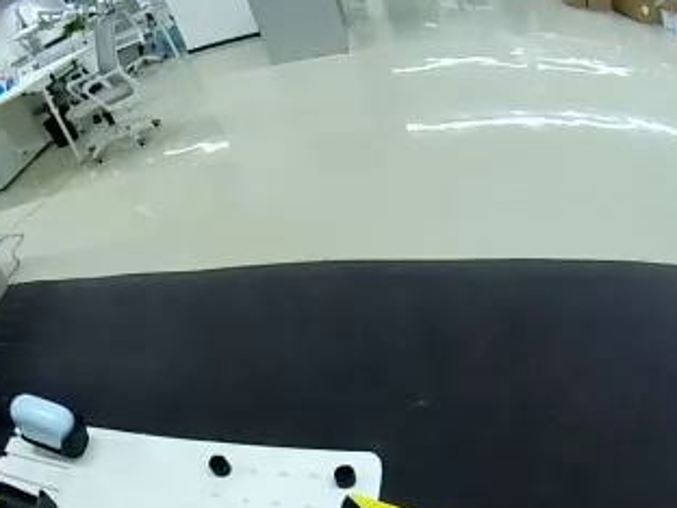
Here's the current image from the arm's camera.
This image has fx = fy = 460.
Q: delta depth the spot at pixel (194, 385) vs the spot at pixel (209, 467)?
A: approx. 6 centimeters
Q: Depth estimate for the spot at pixel (185, 150), please.
A: approx. 263 centimeters
Q: Range to the spot at pixel (404, 205)?
A: approx. 181 centimeters
Q: What is the distance between the camera and the spot at pixel (283, 98)?
A: approx. 301 centimeters
Q: Could you tell me how far apart the spot at pixel (194, 385) and the spot at pixel (185, 150) really are?
A: approx. 254 centimeters
Q: How far are the spot at pixel (474, 231) and the spot at pixel (404, 205) from each other?
A: approx. 31 centimeters
Q: How far off is the spot at pixel (209, 467) from the spot at pixel (458, 194)?
A: approx. 170 centimeters
Q: Say whether the spot at pixel (474, 231) is located less than 200 centimeters from the camera that shot this.
A: yes
